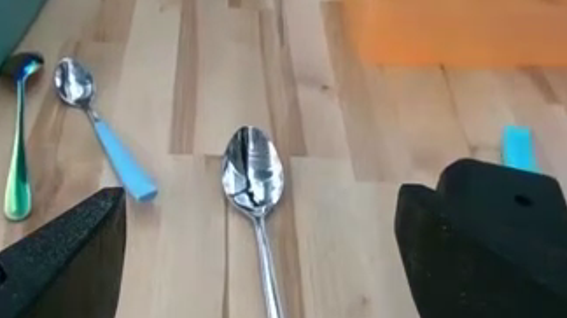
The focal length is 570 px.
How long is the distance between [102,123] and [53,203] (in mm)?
73

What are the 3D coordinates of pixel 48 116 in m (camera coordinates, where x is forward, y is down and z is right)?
(0.409, -0.032, -0.178)

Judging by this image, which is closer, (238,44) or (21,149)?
(21,149)

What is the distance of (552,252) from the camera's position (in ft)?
0.275

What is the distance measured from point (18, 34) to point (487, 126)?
1.250ft

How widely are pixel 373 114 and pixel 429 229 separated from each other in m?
0.353

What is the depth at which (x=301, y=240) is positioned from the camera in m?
0.364

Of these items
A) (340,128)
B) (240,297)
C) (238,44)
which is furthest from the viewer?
(238,44)

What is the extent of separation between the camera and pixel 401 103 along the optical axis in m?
0.455

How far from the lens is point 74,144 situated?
0.396 metres

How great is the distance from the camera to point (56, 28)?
47.7cm

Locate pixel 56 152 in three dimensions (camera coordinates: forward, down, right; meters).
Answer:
(0.388, -0.004, -0.161)

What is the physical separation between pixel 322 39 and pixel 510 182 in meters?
0.317

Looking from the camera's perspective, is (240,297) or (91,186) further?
(91,186)

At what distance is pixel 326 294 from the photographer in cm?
34.2

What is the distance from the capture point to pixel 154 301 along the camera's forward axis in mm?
326

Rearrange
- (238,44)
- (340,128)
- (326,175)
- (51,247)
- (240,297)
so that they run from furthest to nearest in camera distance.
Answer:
(238,44)
(340,128)
(326,175)
(240,297)
(51,247)

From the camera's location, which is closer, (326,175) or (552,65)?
(326,175)

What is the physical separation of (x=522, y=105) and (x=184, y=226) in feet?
0.926

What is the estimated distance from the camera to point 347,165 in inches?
16.09

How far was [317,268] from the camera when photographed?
0.353m

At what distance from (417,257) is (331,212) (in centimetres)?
27.9

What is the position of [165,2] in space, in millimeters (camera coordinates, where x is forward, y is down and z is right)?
(518, -148, -112)
